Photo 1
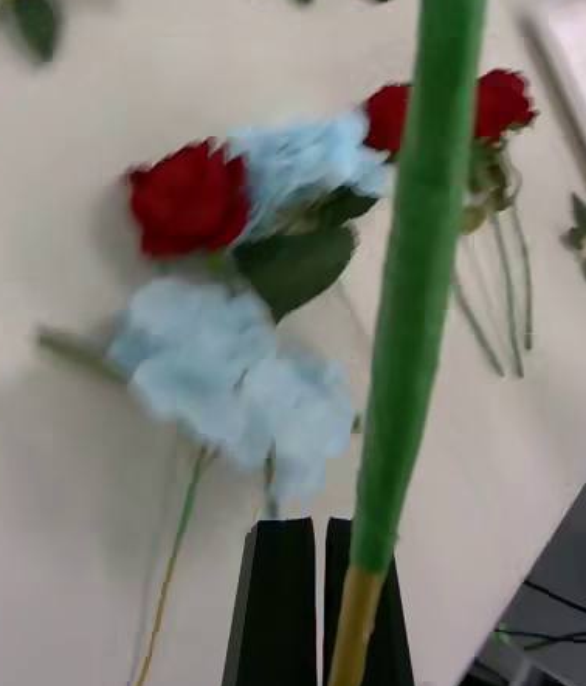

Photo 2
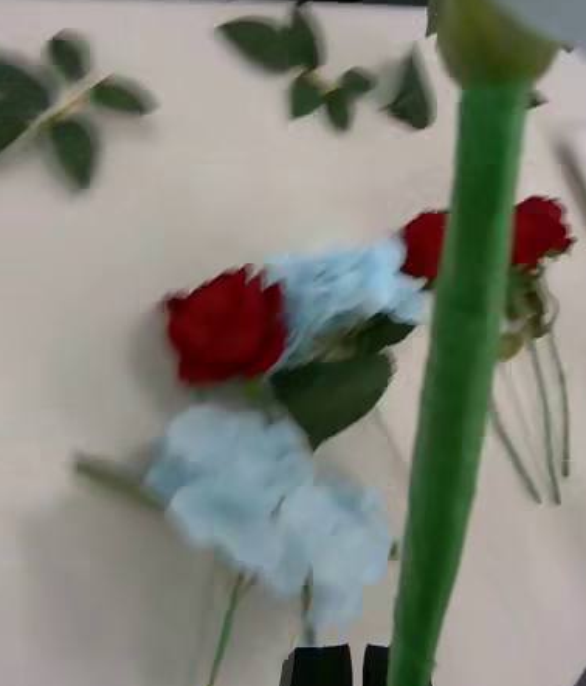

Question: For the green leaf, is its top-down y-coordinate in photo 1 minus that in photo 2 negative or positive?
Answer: negative

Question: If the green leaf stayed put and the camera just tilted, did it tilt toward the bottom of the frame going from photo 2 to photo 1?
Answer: yes

